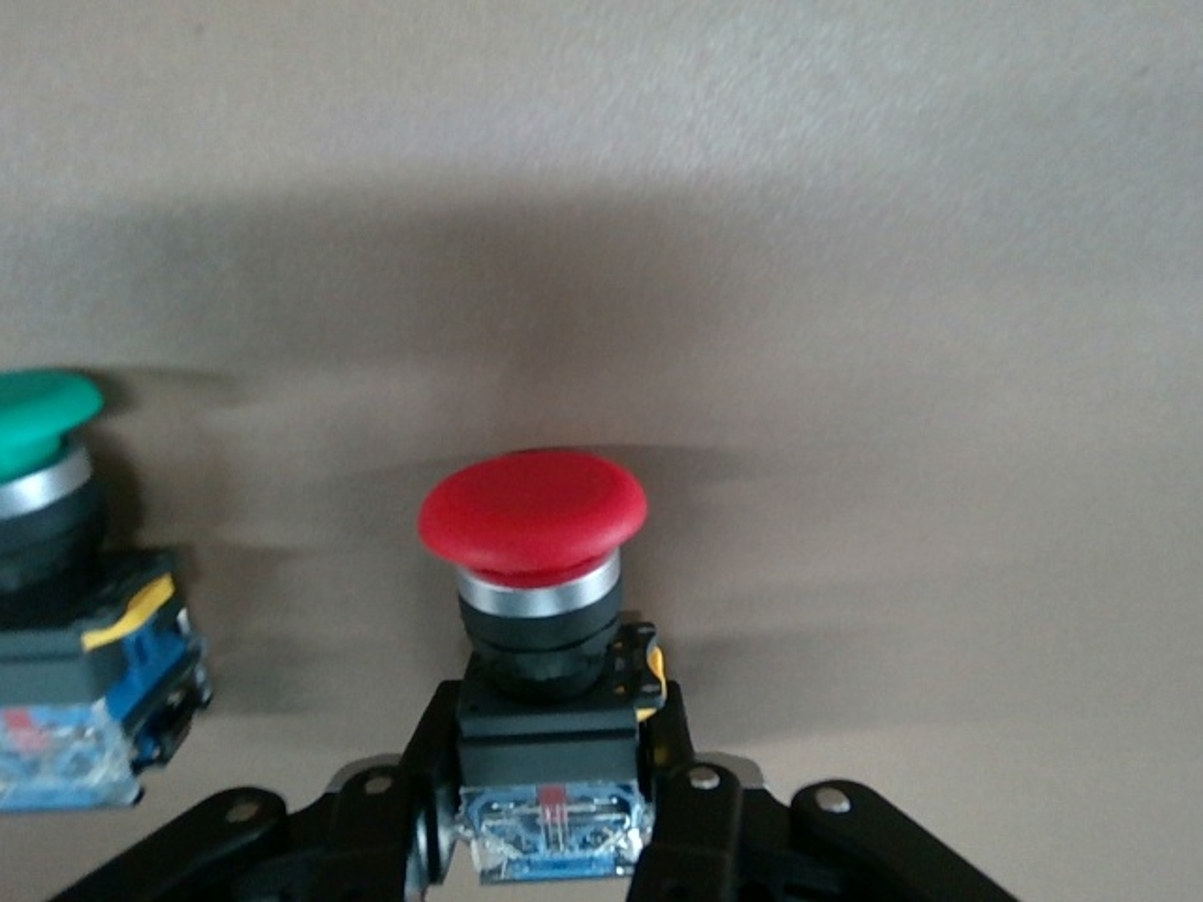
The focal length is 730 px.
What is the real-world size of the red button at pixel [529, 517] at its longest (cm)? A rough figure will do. 4 cm.
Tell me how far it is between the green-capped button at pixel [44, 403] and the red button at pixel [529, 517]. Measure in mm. 87 mm.
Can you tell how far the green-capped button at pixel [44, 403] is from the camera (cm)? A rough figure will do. 12 cm.
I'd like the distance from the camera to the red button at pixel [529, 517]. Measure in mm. 119 mm.
